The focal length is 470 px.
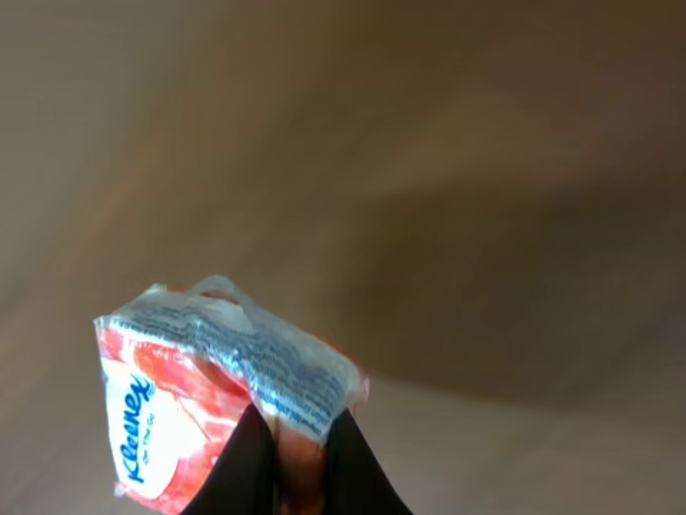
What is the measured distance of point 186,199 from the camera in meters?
0.237

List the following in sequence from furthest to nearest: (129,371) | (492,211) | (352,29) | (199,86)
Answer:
(199,86) → (352,29) → (492,211) → (129,371)

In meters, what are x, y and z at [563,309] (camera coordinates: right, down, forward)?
(0.075, 0.018, 0.166)

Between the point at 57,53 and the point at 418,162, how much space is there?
7.59 inches

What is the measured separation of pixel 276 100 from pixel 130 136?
0.091 meters

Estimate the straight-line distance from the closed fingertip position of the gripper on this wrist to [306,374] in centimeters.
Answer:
1.2

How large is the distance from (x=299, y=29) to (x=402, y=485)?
0.216m

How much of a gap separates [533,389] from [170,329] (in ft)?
0.402

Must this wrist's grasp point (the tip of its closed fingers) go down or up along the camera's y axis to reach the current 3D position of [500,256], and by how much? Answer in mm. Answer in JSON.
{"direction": "up", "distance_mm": 35}

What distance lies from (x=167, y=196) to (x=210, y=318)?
15.6 centimetres

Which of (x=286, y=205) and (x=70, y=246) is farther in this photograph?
(x=70, y=246)

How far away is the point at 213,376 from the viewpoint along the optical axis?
9.9 cm

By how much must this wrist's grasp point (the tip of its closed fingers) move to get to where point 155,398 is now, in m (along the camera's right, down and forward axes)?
(-0.037, 0.000, 0.015)

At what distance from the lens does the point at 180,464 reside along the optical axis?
0.361 ft

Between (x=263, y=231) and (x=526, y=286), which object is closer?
(x=526, y=286)

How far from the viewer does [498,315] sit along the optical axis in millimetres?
173

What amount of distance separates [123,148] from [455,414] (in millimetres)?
222

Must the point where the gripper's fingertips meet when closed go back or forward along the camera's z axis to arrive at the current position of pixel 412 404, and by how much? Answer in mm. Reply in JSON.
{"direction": "forward", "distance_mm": 80}

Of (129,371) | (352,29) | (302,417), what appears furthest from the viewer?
(352,29)

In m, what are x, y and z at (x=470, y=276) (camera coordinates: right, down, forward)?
(0.047, 0.007, 0.179)

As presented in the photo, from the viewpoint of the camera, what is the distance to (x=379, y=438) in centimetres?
17.5

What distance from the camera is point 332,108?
0.219 meters

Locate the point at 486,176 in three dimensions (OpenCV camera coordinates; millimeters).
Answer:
(56, -32, 187)

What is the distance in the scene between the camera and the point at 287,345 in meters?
0.100

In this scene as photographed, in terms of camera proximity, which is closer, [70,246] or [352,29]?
[352,29]

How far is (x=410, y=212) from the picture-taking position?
193 millimetres

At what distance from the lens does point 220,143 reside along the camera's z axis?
237 mm
